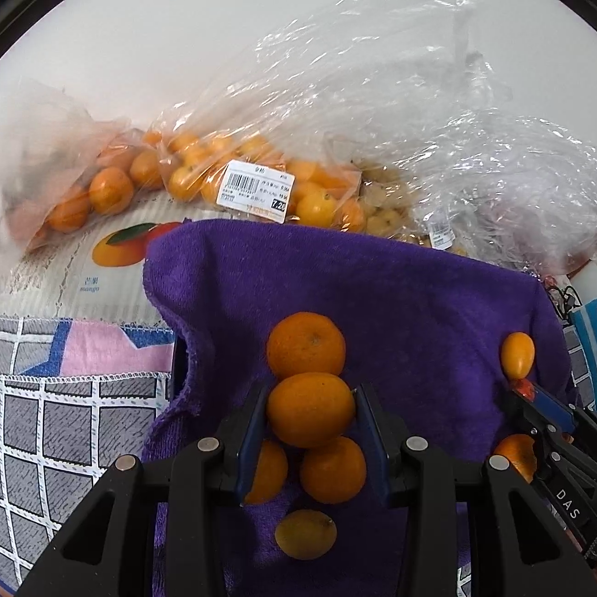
Q1. Vertically in the image, from the purple towel @ (x=408, y=294) to the orange mandarin: up or down?
A1. down

Q2. To bring the orange mandarin to the purple towel @ (x=408, y=294), is the motion to the right or to the left in the image?
A2. right

Q3. to bring the purple towel @ (x=408, y=294) to the orange mandarin, closer to camera or farther from camera?
A3. closer

Q4. Is the orange mandarin less broad than 3 in? Answer yes or no.
A4. Yes

